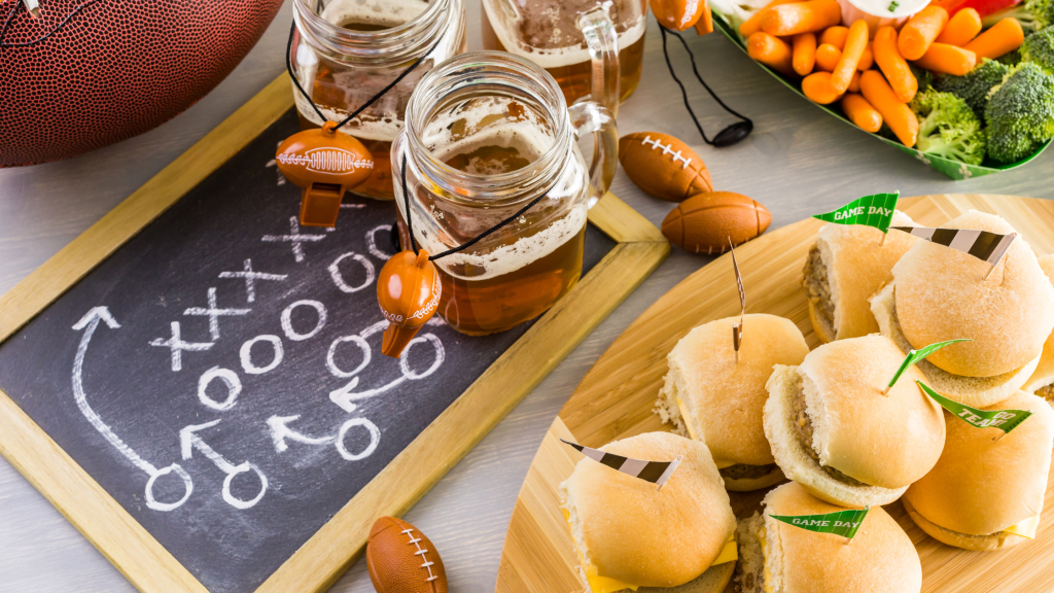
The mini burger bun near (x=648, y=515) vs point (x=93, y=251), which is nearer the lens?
The mini burger bun near (x=648, y=515).
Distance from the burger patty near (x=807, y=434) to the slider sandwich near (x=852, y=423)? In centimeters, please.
~2.2 cm.
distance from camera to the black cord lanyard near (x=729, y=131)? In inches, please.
~22.0 in.
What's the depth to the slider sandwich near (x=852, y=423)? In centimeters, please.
~40.3 cm.
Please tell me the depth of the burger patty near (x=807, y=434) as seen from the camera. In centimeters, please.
~42.0 cm.
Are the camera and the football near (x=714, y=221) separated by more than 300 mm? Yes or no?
Yes.
